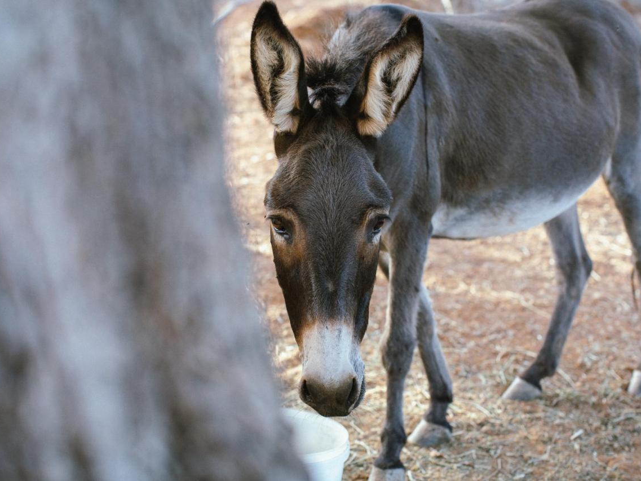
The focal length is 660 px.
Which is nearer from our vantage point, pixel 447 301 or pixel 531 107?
pixel 531 107

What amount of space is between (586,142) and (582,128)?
3.2 inches

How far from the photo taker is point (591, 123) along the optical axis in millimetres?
3627

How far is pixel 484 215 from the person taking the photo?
10.7ft

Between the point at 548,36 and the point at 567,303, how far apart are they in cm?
162

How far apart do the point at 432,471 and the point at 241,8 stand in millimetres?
11669

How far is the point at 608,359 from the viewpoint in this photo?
4.25 m

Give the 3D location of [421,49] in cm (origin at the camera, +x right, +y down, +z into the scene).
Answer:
(36, -67, 230)

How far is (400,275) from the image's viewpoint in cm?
286

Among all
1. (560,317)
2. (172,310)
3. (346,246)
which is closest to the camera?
(172,310)

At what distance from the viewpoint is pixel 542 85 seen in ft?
11.3

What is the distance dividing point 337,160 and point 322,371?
73 cm

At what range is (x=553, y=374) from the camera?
4.00 metres

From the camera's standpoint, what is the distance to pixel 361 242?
221 cm

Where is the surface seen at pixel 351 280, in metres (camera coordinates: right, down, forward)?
(0.10, 0.13, 2.16)

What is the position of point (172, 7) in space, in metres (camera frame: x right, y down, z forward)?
(-0.20, -0.32, 0.91)

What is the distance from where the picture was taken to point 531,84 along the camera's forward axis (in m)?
3.39

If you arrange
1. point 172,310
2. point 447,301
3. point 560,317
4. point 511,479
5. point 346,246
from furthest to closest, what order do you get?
1. point 447,301
2. point 560,317
3. point 511,479
4. point 346,246
5. point 172,310

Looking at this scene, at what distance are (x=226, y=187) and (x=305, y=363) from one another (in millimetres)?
1184

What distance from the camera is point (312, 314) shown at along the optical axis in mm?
2110

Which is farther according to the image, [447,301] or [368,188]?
[447,301]

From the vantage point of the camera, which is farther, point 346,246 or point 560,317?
point 560,317

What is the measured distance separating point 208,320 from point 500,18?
3396 millimetres
